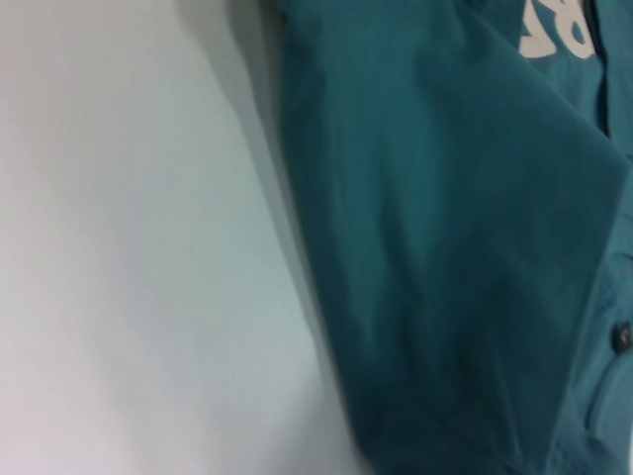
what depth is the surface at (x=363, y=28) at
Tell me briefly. It's roughly 21.8 cm from the lens.
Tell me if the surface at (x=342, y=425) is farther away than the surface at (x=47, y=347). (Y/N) Y
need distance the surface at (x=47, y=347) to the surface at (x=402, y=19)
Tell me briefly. Straight line: 17.5 cm.
